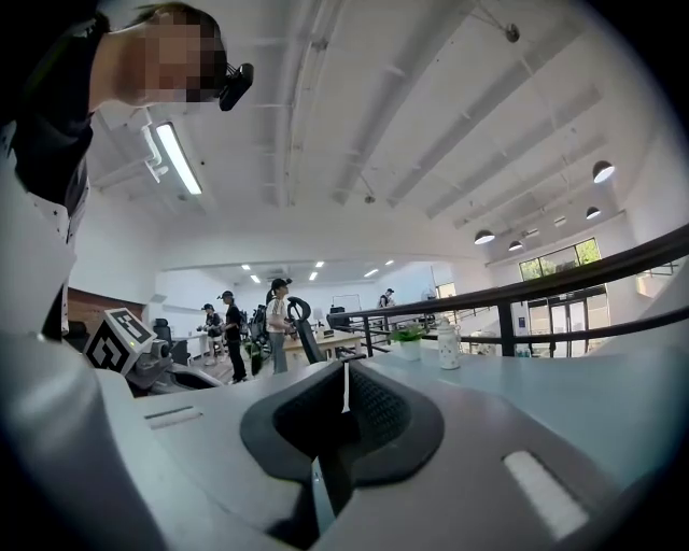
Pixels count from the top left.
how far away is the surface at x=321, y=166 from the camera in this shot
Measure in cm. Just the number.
266.3
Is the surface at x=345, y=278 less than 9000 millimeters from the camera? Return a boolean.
True
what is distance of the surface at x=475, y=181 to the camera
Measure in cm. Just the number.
305.8
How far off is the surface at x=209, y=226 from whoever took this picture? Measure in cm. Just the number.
268.8
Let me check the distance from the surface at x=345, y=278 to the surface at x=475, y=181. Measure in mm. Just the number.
4524
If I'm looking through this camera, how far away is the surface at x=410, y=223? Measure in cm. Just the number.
431.4
